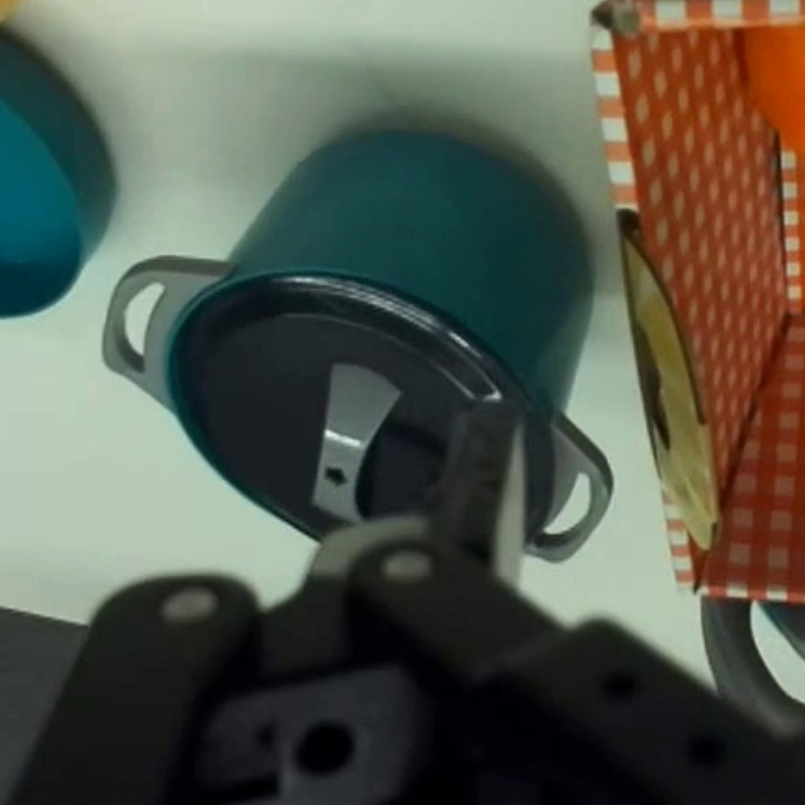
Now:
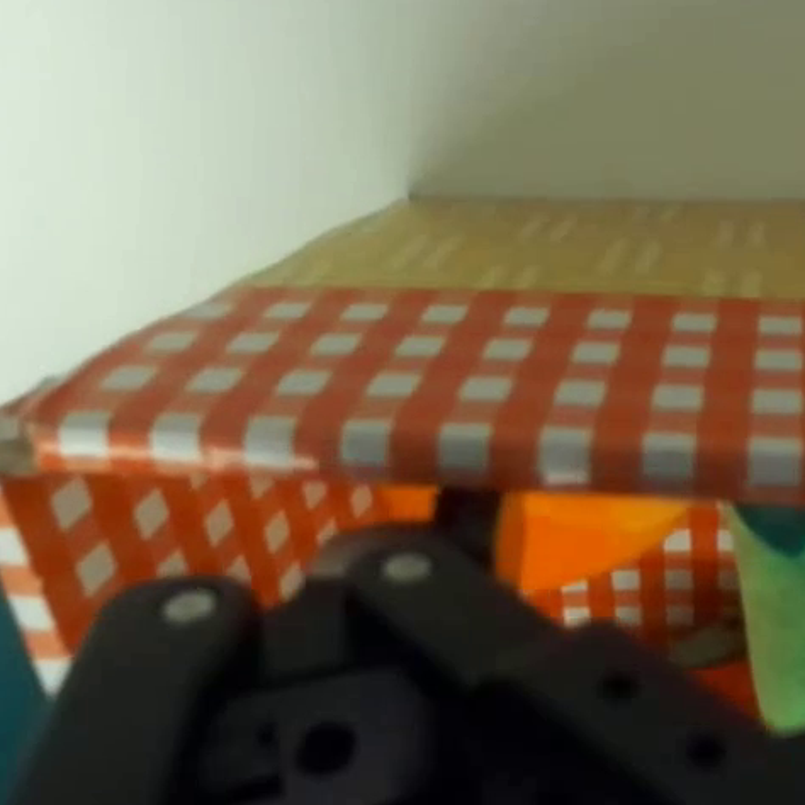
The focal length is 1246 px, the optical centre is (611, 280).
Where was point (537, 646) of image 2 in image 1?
on the gripper
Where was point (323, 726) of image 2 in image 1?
on the gripper
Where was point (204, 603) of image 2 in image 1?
on the gripper
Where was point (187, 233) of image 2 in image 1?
out of view
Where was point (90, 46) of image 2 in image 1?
out of view
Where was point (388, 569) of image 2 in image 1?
on the gripper
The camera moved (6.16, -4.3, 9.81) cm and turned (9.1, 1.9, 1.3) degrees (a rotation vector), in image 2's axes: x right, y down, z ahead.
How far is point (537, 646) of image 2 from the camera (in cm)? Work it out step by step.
Same point in image 1: it moves with the camera, so can't triangulate
Depth by eye ~ 9.8 cm
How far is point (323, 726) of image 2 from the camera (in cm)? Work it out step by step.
Same point in image 1: it moves with the camera, so can't triangulate
Depth by eye ~ 11.4 cm
